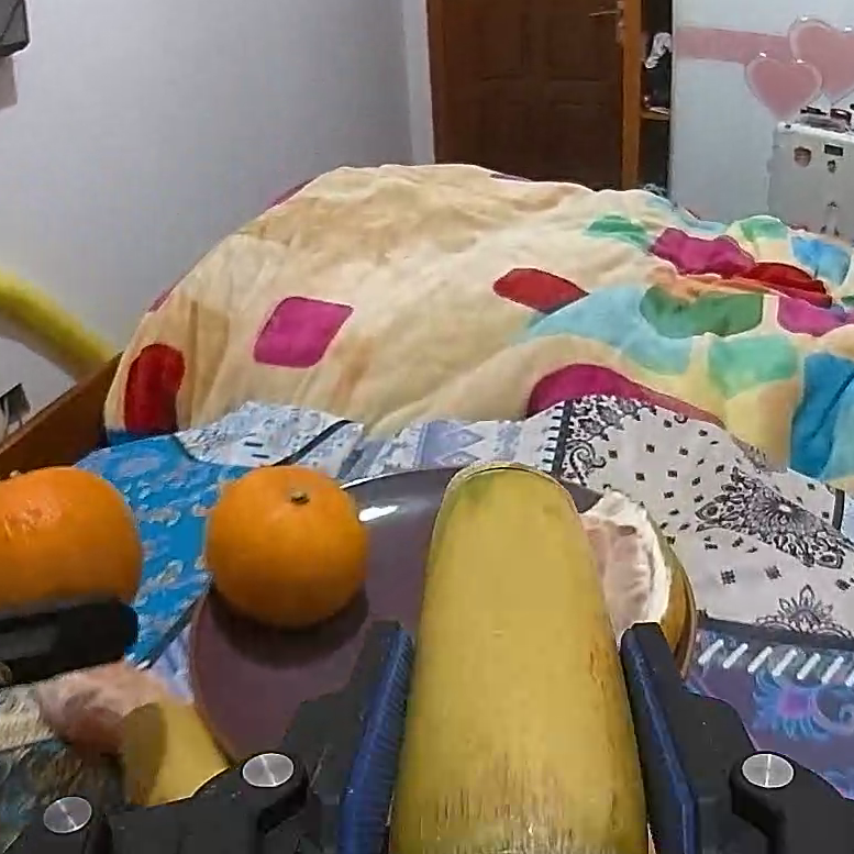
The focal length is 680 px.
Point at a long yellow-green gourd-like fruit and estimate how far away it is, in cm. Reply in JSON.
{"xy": [519, 794], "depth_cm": 8.3}
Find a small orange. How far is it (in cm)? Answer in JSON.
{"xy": [287, 545], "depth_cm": 23.9}
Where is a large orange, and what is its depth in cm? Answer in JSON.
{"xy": [48, 535], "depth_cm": 13.5}
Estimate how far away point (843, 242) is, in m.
0.950
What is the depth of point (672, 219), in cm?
93.3
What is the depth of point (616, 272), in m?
0.739
